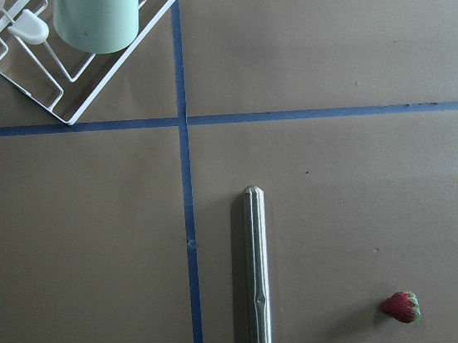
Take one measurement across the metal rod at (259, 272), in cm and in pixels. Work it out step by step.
Physical size ≈ 2.2 cm
Edge pixels: (247, 273), (268, 272)
Size in the image = sqrt((268 - 247)^2 + (273 - 272)^2) = 21 px
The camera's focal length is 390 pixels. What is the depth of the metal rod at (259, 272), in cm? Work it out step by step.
Depth = focal length * physical size / size in the image = 390 * 2.2 / 21 = 40.9 cm
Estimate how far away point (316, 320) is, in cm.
41.7
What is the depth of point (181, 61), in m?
0.439
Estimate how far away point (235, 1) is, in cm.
45.2
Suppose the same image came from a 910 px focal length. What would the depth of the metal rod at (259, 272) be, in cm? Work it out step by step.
Depth = focal length * physical size / size in the image = 910 * 2.2 / 21 = 95.3 cm
